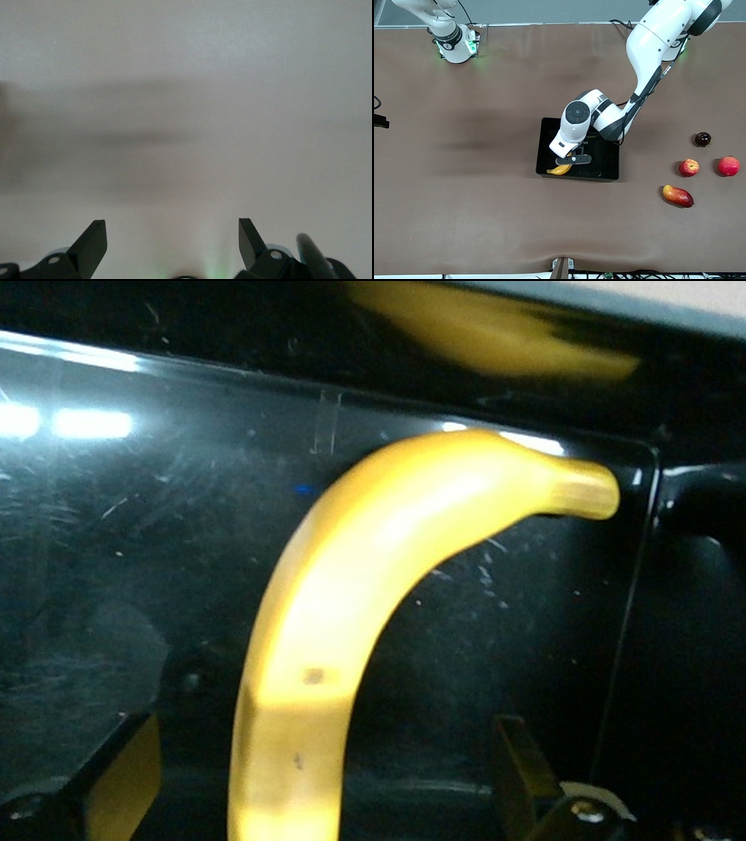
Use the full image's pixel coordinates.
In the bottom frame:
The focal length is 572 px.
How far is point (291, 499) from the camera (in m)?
0.194
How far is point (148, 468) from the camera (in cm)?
18.9
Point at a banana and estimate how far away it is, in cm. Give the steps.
Location: (328, 661)
Endpoints: (229, 816), (515, 443)
Size in pixels = sqrt((515 - 229)**2 + (816 - 443)**2) = 470 px
Actual size ~ 14.2 cm
Distance from the camera = focal length * actual size / size in pixels = 572 * 14.2 / 470 = 17.3 cm
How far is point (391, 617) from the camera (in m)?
0.202
